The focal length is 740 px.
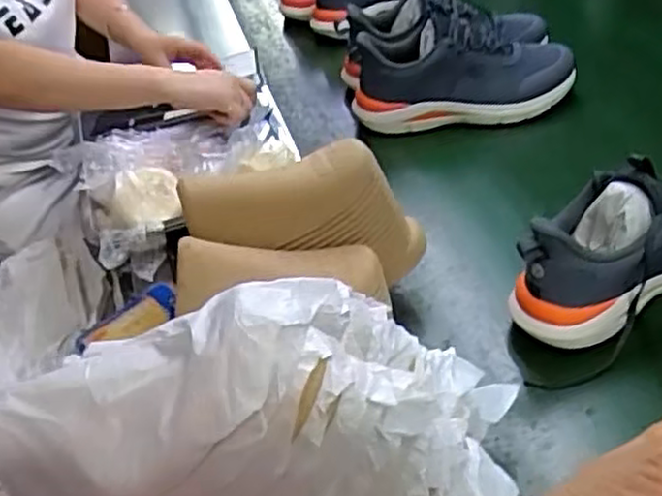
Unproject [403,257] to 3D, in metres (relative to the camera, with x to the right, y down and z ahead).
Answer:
(0.074, 0.009, 0.745)

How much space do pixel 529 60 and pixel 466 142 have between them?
0.502ft

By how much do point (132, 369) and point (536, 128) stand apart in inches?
30.06

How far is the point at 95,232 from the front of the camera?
84.0cm

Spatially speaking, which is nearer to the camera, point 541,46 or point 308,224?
point 308,224

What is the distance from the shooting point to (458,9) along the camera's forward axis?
3.494 feet

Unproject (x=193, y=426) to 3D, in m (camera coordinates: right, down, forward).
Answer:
(-0.073, 0.095, 0.395)

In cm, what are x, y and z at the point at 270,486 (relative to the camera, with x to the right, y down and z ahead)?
(-3.3, 13.3, 41.2)

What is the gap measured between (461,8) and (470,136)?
0.651 feet

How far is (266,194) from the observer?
67.4cm

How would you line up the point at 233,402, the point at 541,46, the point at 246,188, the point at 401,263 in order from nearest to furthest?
the point at 233,402 → the point at 246,188 → the point at 401,263 → the point at 541,46

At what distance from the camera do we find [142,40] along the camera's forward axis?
3.696 feet

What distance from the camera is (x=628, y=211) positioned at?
2.246 ft

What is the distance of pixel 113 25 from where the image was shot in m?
1.142

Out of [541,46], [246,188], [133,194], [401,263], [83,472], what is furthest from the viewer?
[541,46]

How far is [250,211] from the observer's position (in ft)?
2.212

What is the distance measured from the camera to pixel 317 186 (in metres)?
0.685

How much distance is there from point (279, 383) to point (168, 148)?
61.2cm

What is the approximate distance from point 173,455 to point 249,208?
0.310 meters

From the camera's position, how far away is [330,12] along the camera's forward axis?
4.099 feet

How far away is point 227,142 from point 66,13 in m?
0.419

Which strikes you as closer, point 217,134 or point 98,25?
point 217,134

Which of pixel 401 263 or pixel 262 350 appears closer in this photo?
pixel 262 350
